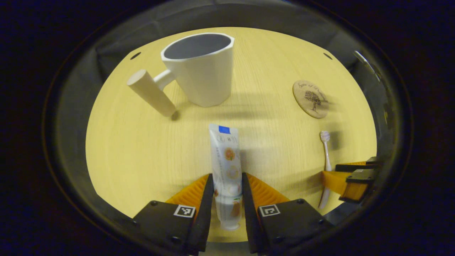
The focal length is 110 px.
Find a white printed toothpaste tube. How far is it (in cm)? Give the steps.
Pixel: (225, 167)
Edge pixels: (212, 178), (242, 175)
Apparent span = sqrt((242 - 212)^2 + (178 - 175)^2) = 30 px
Actual span ≈ 3.3 cm
Distance = focal length * actual span / apparent span = 110 * 3.3 / 30 = 12.1 cm
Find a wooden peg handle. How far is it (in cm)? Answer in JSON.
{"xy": [154, 95], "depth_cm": 9.4}
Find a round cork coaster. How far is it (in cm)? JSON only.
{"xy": [311, 99], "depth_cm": 17.8}
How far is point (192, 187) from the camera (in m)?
0.11
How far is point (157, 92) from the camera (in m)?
0.10
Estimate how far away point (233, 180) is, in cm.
11.3
